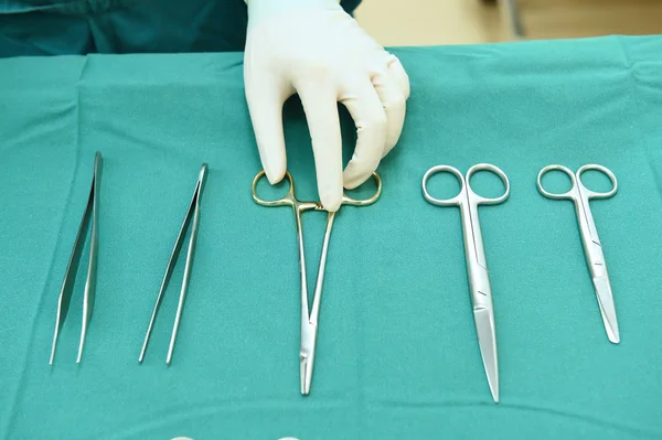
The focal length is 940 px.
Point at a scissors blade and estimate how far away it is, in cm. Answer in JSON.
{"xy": [488, 346], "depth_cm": 57.4}
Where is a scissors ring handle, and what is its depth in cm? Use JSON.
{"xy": [493, 172], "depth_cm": 65.7}
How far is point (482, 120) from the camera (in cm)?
67.4
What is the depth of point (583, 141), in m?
0.667
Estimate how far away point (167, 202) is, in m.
0.648
